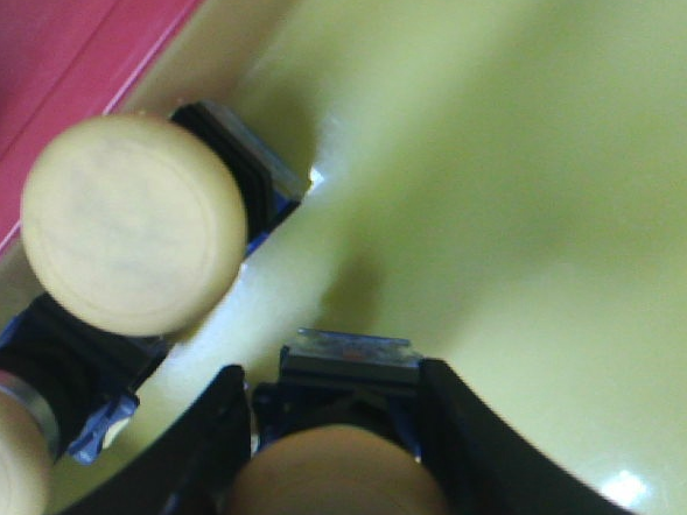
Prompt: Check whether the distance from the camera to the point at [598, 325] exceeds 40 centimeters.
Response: No

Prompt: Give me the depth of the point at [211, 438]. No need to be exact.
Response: The camera is 8 centimeters from the point at [211, 438].

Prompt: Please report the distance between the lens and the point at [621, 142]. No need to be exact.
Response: Looks like 16 centimeters.

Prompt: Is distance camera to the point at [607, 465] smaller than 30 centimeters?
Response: Yes

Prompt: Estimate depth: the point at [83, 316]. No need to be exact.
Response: About 10 centimeters.

